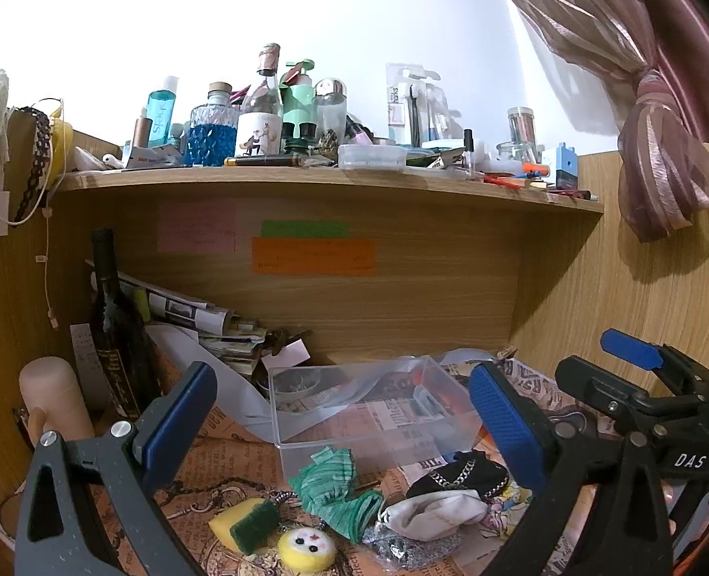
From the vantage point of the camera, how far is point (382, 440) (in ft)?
0.986

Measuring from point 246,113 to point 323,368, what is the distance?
0.353 m

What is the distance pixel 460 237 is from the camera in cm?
54.1

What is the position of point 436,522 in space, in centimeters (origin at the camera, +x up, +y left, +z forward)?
(-19.8, -7.1, 19.2)

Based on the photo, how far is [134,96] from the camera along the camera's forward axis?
380 millimetres

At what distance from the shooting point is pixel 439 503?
0.213 meters

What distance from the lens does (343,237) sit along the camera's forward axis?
506 millimetres

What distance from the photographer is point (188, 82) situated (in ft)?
1.317

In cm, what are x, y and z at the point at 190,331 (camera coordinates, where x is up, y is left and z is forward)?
(-6.0, 21.8, 35.9)

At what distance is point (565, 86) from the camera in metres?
0.393

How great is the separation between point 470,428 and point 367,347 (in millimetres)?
259

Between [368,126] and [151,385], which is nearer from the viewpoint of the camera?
[151,385]

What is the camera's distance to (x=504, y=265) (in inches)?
22.42

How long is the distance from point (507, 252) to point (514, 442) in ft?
1.874

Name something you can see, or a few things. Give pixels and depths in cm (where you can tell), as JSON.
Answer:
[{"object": "clear plastic box", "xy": [372, 418]}, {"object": "cluttered wooden desk", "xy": [566, 304], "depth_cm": 43.7}, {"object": "silvery mesh pouch", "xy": [407, 547]}, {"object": "green striped cloth", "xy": [334, 488], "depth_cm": 24.5}, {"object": "dark bottle", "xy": [112, 348], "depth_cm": 24.9}, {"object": "crumpled white cloth", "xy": [433, 509], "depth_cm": 20.7}]

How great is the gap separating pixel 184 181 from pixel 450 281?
474 mm

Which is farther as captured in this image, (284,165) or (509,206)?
(509,206)

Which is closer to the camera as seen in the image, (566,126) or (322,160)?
(322,160)
